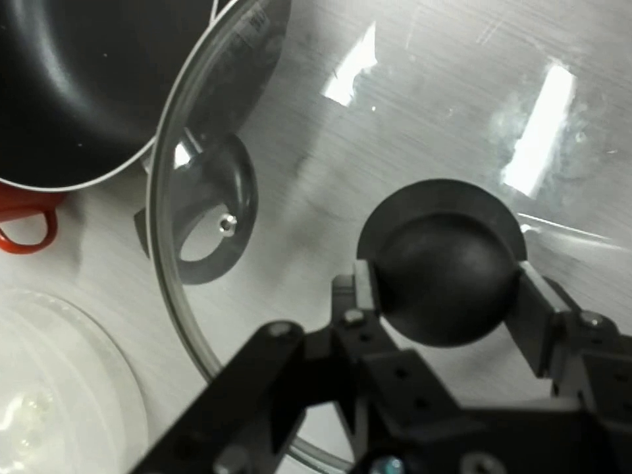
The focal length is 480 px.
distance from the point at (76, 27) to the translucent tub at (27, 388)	0.341 meters
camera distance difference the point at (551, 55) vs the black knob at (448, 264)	0.119 meters
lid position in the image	(455, 141)
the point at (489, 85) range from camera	0.281 meters
